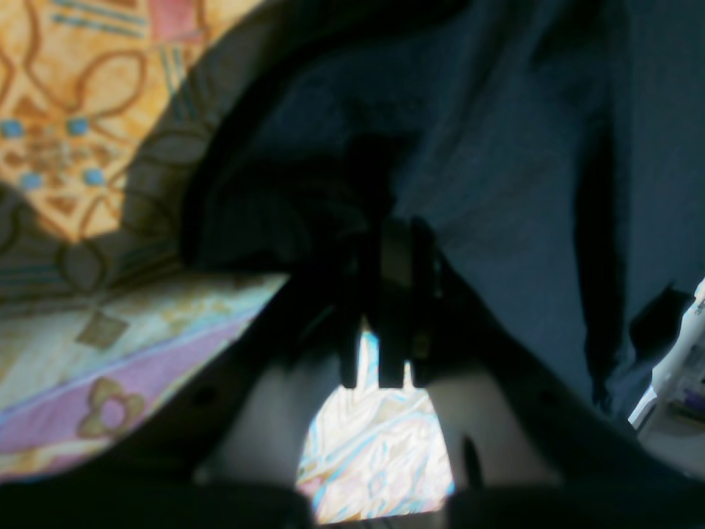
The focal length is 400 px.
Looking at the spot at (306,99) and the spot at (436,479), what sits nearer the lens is the spot at (306,99).
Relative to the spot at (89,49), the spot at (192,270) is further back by 2.5 centimetres.
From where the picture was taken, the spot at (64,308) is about 8.7 centimetres away.
